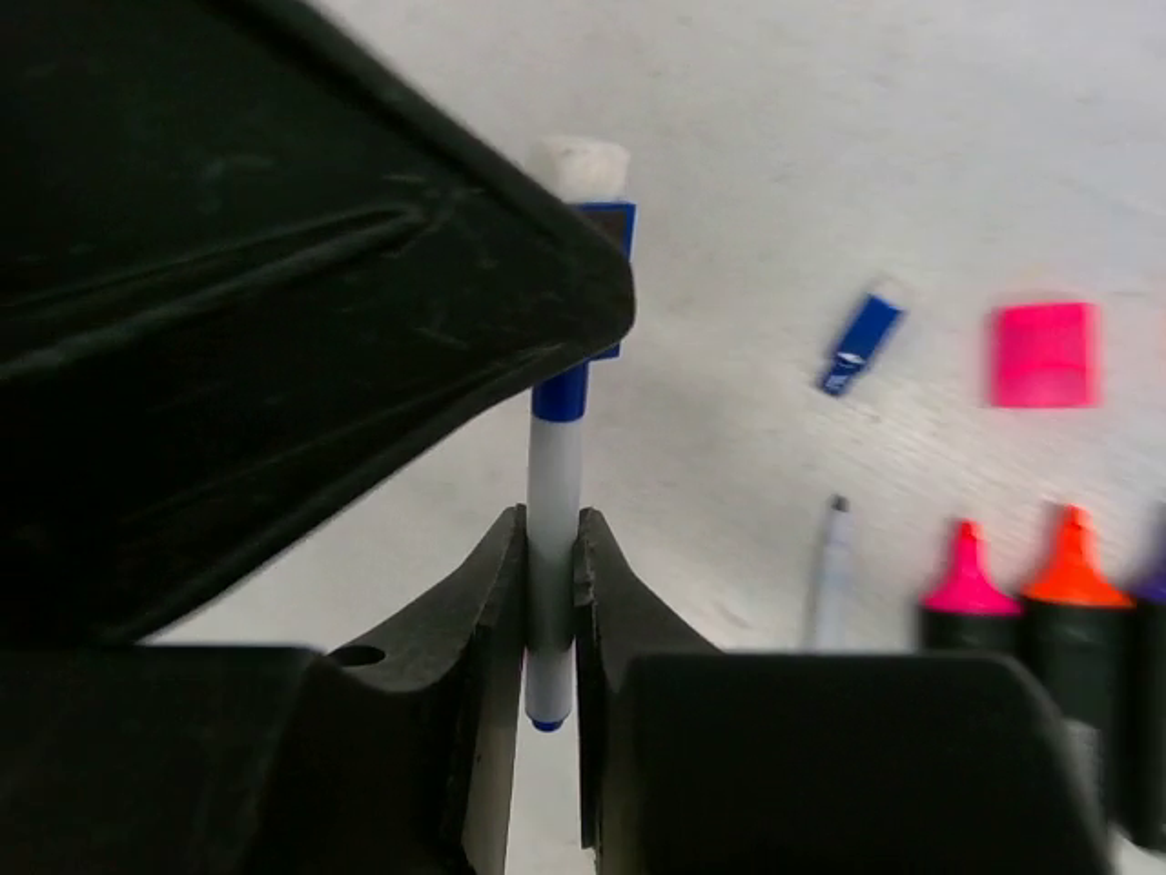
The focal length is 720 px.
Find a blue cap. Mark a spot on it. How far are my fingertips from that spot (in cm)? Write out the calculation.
Where the fingertips would meet: at (553, 528), depth ≈ 14.9 cm
Blue cap: at (871, 323), depth ≈ 22.3 cm
Forward = object depth - fingertip depth = 22.3 - 14.9 = 7.4 cm
Right of the fingertips ≈ 9.7 cm
Down from the fingertips ≈ -5.6 cm
Distance = √(forward² + right² + down²) = √(7.4² + 9.7² + (-5.6)²) = 13.4 cm
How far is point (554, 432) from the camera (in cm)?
12.4
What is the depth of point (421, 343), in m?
0.09
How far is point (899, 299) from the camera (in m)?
0.23
